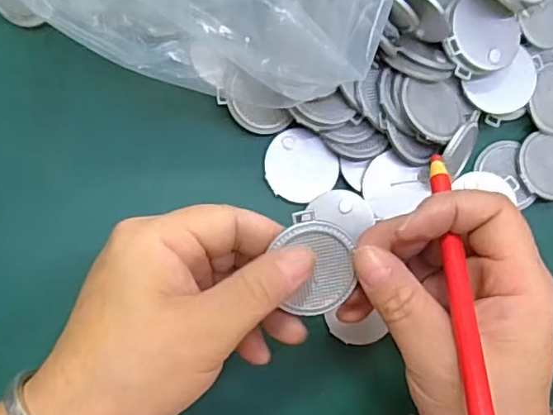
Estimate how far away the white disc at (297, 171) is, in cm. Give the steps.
Edge pixels: (301, 127), (301, 205)
Actual size: about 4.3 cm
Size in the image = 205 - 127 = 78 px
Focal length: about 560 px
Distance from the camera = focal length * actual size / size in the image = 560 * 4.3 / 78 = 30.9 cm
